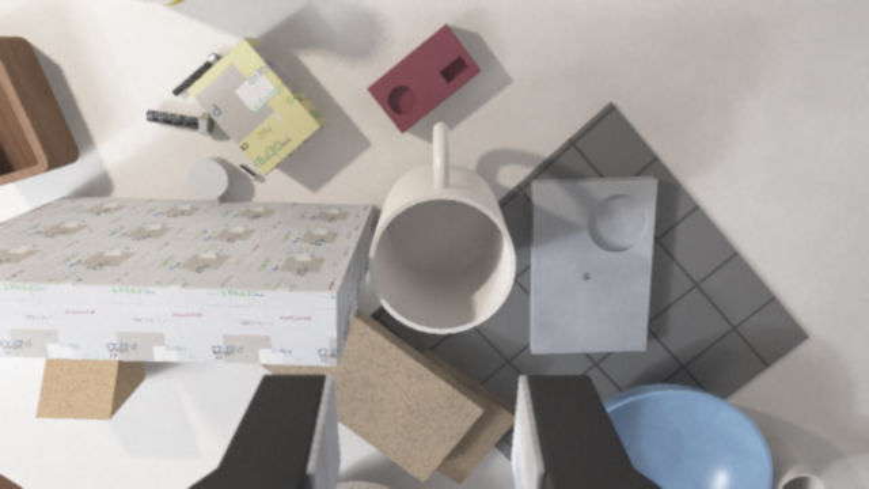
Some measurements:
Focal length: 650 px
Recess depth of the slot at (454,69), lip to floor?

0.009 m

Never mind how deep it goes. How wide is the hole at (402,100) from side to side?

0.021 m

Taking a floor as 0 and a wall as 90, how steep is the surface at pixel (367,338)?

8 deg

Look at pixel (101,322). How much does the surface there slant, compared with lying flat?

0 deg

